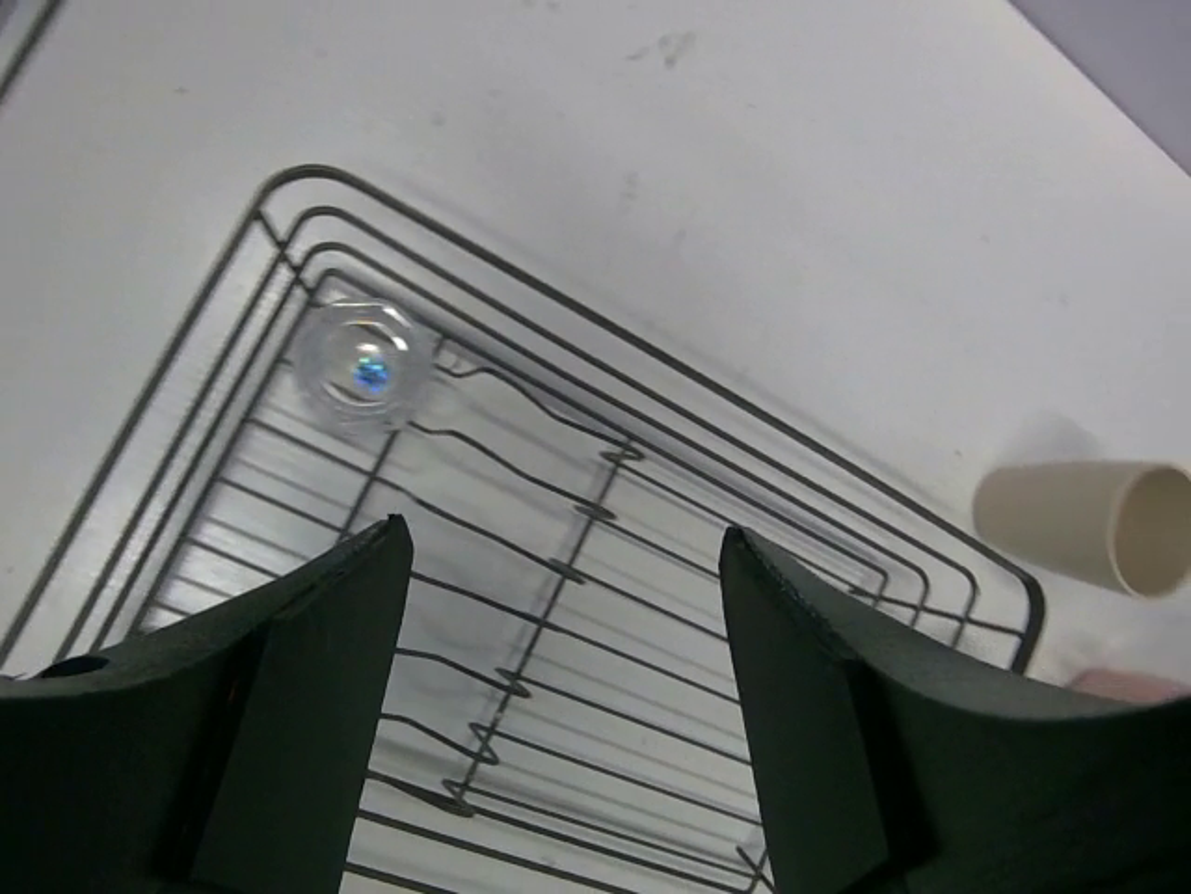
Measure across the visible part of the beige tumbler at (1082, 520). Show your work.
Physical size ≈ 6.8 cm
Opposite edges: (1082, 462), (1082, 578)
Apparent size = 578 − 462 = 116 px
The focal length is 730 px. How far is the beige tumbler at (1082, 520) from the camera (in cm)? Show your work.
Depth = focal length × physical size ÷ apparent size = 730 × 6.8 ÷ 116 = 42.8 cm
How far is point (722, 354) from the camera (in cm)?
42.4
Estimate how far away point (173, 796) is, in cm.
6.8
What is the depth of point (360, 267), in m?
0.356
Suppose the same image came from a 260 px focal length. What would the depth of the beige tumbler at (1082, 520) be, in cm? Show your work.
Depth = focal length × physical size ÷ apparent size = 260 × 6.8 ÷ 116 = 15.2 cm
